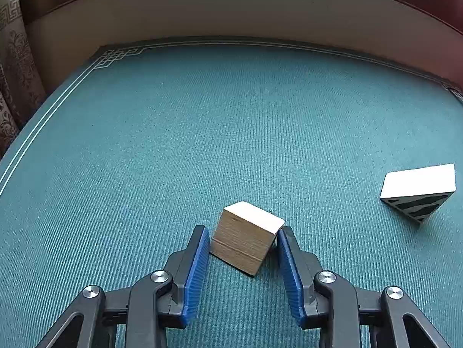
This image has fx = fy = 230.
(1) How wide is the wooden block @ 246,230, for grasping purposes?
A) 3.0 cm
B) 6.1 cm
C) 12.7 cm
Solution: A
